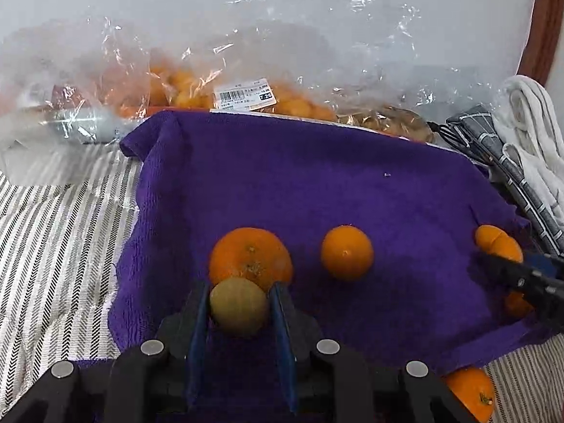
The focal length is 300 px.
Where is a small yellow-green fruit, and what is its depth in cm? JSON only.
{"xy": [240, 307], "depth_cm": 10.5}
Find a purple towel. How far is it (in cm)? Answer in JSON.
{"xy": [316, 179], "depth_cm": 23.4}
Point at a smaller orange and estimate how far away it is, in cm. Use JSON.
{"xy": [347, 252], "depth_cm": 15.2}
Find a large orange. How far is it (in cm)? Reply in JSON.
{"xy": [249, 256], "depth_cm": 13.4}
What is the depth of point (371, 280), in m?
0.169
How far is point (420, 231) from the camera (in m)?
0.210
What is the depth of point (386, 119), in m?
0.312
